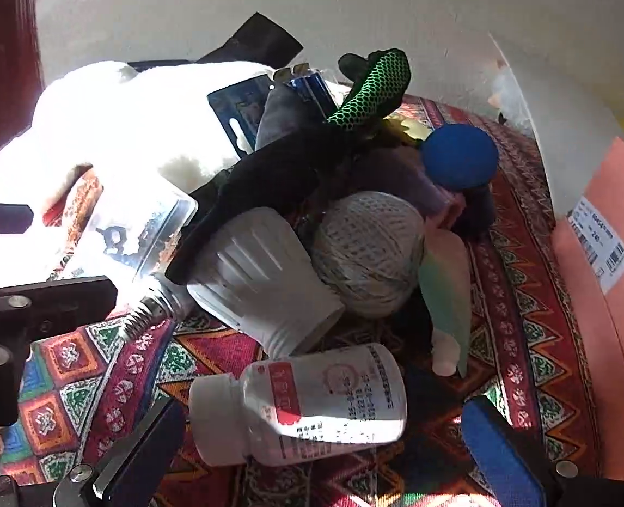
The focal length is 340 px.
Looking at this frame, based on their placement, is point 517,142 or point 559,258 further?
point 517,142

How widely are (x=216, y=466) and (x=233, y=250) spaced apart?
3.75 inches

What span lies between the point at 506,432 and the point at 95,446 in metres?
0.17

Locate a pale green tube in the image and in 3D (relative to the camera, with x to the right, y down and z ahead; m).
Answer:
(445, 294), at (0.067, 0.019, 0.158)

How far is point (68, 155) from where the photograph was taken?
231 millimetres

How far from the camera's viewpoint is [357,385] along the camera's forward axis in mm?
115

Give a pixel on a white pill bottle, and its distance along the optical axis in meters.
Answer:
[314, 409], 0.111 meters

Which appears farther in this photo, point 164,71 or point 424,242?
point 164,71

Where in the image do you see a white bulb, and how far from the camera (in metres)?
(265, 283), 0.138 metres

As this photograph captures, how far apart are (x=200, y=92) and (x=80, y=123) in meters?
0.12

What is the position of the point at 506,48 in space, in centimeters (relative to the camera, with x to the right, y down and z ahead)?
(34.7, -40.2, 46.3)

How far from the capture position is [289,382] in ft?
0.38

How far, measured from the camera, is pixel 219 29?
58.4 centimetres

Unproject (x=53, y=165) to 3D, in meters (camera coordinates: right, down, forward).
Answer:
(-0.236, -0.092, 0.234)

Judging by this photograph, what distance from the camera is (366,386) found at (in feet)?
0.38

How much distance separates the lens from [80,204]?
0.21 metres

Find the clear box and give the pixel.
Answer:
(140, 234)

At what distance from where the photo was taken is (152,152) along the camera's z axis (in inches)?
8.12

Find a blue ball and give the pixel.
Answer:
(462, 153)

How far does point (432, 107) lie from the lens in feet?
1.73

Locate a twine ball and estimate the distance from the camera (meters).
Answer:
[369, 256], 0.155 meters

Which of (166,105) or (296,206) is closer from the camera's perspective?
(296,206)
